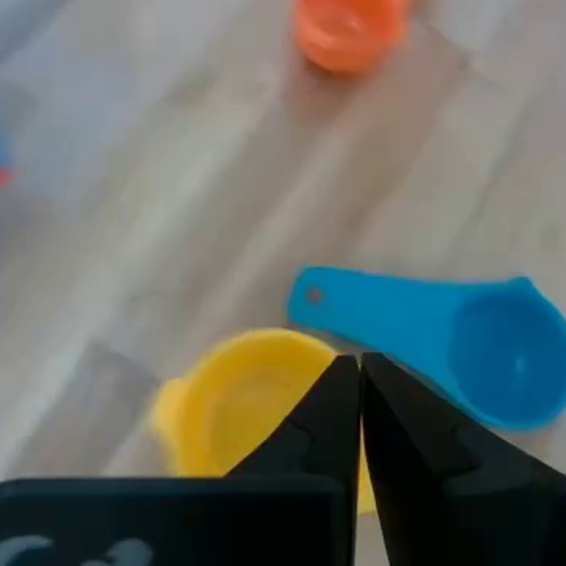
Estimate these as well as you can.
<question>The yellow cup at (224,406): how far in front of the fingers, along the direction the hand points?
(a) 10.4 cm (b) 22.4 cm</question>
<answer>(a) 10.4 cm</answer>
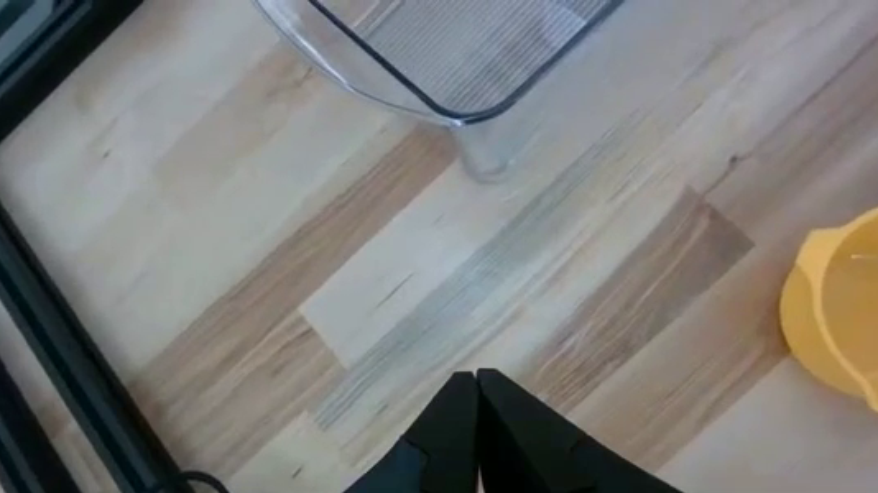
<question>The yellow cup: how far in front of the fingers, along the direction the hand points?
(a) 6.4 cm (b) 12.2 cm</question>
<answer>(b) 12.2 cm</answer>
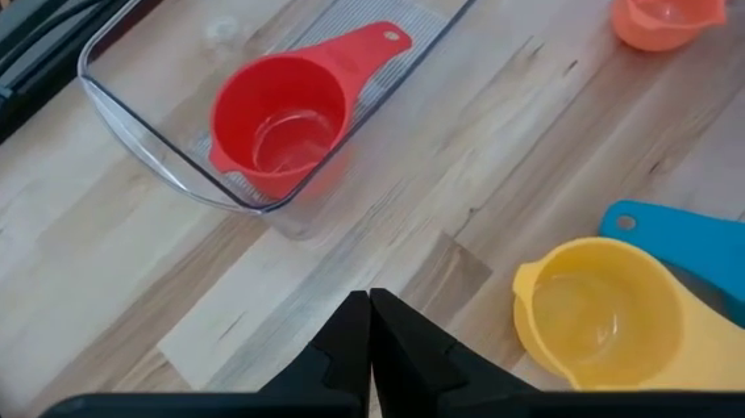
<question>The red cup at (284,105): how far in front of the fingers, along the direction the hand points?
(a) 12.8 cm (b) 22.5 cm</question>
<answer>(b) 22.5 cm</answer>
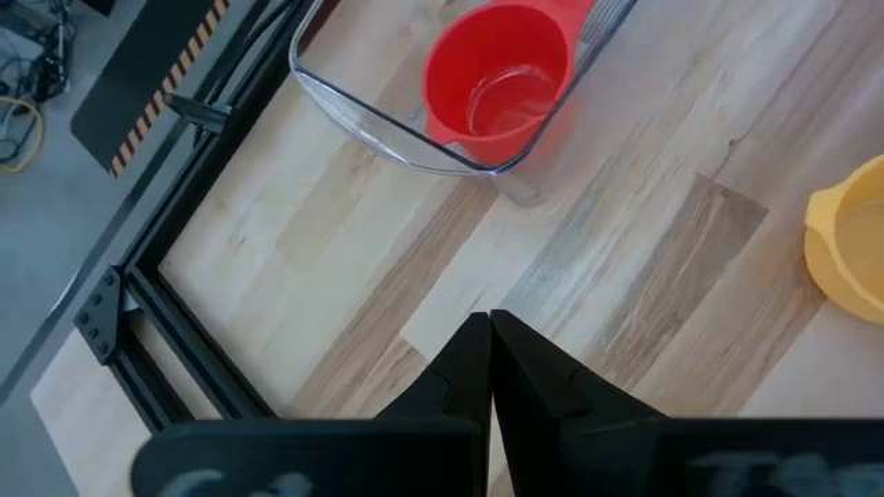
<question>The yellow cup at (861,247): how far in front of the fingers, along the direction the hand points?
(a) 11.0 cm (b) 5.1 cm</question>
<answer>(a) 11.0 cm</answer>
